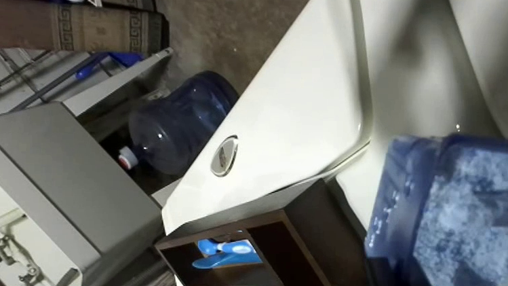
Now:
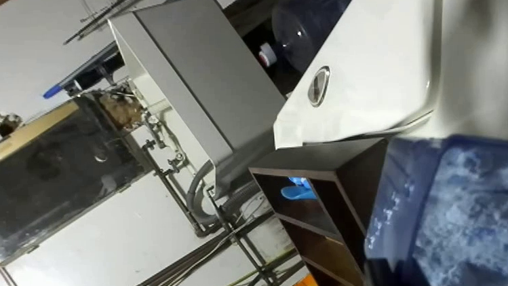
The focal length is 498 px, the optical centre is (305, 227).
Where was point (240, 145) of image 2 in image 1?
[109, 248]
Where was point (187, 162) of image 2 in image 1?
[42, 276]
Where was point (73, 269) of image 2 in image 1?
out of view
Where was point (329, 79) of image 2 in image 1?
[239, 146]
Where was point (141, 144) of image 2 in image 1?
out of view
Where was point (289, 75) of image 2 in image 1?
[148, 178]
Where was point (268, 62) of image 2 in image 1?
[130, 165]
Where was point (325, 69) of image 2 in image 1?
[233, 138]
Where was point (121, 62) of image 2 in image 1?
out of view
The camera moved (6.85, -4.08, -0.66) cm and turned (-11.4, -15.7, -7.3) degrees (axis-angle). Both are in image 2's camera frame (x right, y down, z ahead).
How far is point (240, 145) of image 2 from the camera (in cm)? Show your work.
In image 1: (109, 248)
Lens distortion: small
Corrected for the turn = (109, 248) rotated by (11.4, 15.7, 7.3) degrees = (258, 134)
Parallax in x = 258 - 240 = 18 px
Pixels from centre = 258 - 305 = -47 px
Depth = (focal length × move right - pixels from centre × move ahead) / parallax = (498 × 6.85 - (-47) × (-0.66)) / 18 = (3411.3 - 31.02) / 18 = 3380.28 / 18 = 187.8 cm
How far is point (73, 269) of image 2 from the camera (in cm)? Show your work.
In image 1: out of view, so can't triangulate
Estimated depth ≈ 265.5 cm
